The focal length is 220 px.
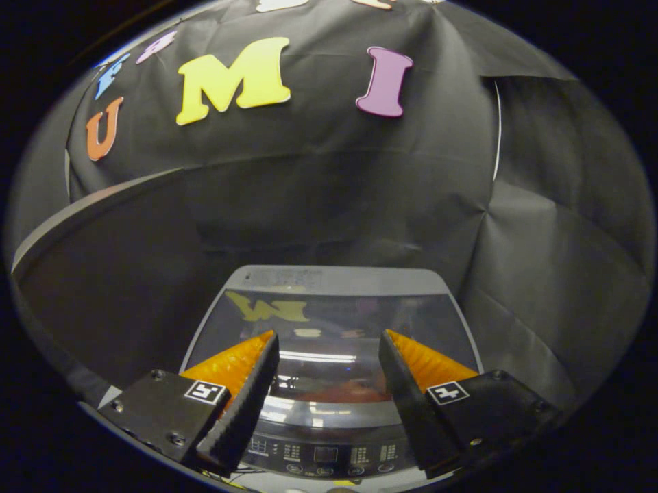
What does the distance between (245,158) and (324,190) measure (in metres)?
0.22

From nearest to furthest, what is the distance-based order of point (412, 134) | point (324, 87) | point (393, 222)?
point (324, 87)
point (412, 134)
point (393, 222)

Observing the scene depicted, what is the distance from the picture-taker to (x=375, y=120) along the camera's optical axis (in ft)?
1.43

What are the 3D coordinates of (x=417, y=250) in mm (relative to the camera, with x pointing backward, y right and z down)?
(-595, 253, 14)

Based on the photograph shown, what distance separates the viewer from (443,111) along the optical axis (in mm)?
389

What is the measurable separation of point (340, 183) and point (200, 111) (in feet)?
1.43

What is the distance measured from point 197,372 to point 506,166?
0.67m

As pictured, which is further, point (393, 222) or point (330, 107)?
point (393, 222)

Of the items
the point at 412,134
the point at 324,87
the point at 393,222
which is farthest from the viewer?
the point at 393,222

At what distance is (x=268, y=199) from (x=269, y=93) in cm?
31.4

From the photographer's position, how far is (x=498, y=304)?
0.44 meters

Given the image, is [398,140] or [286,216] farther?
[286,216]

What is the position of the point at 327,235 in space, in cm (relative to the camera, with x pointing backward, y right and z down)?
(-60.0, -0.3, -3.3)

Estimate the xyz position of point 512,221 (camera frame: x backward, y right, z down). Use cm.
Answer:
(-40.4, 45.7, -7.4)

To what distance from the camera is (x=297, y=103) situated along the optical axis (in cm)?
39.9

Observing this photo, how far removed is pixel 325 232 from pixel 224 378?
530 millimetres

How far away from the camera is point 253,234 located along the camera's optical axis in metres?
0.58

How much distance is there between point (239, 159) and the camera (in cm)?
46.6

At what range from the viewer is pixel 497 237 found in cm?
45.5

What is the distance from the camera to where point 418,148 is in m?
0.47

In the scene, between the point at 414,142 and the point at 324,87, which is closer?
the point at 324,87

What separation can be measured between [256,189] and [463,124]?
560mm

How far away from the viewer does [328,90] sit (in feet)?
1.26
